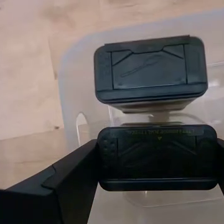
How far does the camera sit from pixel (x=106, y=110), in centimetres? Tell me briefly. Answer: Measured from the camera, pixel (x=106, y=110) is 19 cm away.
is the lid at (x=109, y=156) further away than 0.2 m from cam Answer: No
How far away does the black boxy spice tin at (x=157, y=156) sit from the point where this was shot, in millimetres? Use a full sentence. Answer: Along the camera's viewing axis, the black boxy spice tin at (x=157, y=156) is 89 mm out.
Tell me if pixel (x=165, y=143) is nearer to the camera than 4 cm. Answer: No
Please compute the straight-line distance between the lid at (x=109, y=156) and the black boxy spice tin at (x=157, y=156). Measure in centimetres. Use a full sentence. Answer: The Euclidean distance from the lid at (x=109, y=156) to the black boxy spice tin at (x=157, y=156) measures 2 cm.
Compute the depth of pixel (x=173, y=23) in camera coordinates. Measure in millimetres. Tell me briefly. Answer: The range from the camera to pixel (x=173, y=23) is 184 mm.
